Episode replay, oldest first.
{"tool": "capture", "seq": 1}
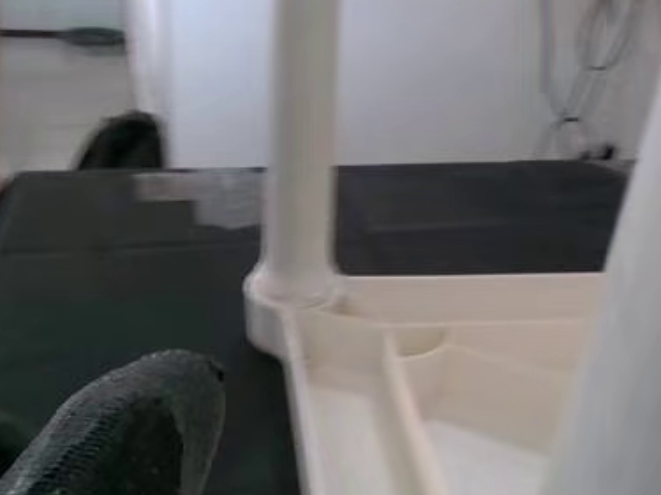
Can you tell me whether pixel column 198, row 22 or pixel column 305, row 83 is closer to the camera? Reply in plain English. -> That would be pixel column 305, row 83.
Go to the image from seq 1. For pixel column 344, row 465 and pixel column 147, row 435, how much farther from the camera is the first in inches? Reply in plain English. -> That's about 9.9 in.
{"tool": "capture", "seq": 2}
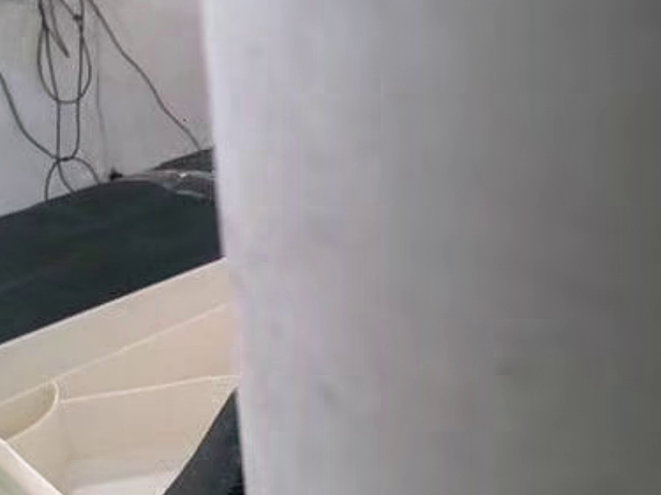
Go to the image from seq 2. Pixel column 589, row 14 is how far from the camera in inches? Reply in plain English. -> It's 1.6 in away.
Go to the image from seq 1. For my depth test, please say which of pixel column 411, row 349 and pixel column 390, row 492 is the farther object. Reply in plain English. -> Pixel column 411, row 349 is further.
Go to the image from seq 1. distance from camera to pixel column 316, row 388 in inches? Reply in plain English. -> 14.6 in.
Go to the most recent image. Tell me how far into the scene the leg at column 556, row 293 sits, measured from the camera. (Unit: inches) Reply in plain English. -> About 1.8 in.
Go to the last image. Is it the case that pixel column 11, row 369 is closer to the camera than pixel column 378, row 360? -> no
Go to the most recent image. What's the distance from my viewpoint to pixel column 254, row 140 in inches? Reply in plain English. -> Close to 1.9 in.
